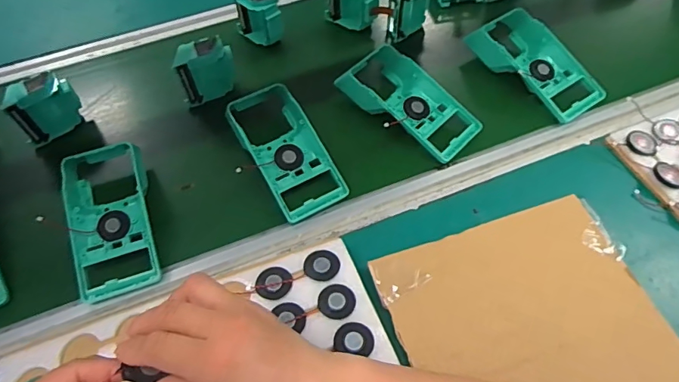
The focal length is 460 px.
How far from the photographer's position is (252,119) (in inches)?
24.17

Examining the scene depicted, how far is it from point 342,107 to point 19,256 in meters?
0.431

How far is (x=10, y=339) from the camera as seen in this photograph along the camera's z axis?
45.7 cm

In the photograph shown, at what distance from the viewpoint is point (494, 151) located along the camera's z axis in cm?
57.9

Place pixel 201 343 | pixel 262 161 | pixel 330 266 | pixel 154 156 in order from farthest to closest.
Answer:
pixel 154 156, pixel 262 161, pixel 330 266, pixel 201 343

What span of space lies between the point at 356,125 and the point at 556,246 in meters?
0.278

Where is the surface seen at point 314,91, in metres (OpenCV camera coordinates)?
(-0.035, -0.138, 0.635)

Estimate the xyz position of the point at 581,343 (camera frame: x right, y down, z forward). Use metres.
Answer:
(0.233, 0.147, 0.447)

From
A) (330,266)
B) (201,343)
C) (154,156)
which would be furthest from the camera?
(154,156)

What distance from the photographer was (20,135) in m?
0.600

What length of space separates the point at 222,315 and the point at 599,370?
0.365 meters

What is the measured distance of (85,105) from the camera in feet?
2.232

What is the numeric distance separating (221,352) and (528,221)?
0.377 metres

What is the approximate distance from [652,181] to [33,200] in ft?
2.457

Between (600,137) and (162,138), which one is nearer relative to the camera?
(600,137)

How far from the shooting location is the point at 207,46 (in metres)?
0.610

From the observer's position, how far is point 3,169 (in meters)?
0.595

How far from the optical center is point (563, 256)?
0.487m

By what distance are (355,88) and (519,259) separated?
290 mm

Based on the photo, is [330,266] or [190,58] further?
[190,58]

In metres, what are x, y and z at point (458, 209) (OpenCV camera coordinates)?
(0.136, 0.021, 0.526)

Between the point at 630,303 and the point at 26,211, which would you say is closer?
the point at 630,303

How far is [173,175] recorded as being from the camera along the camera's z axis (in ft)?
1.912
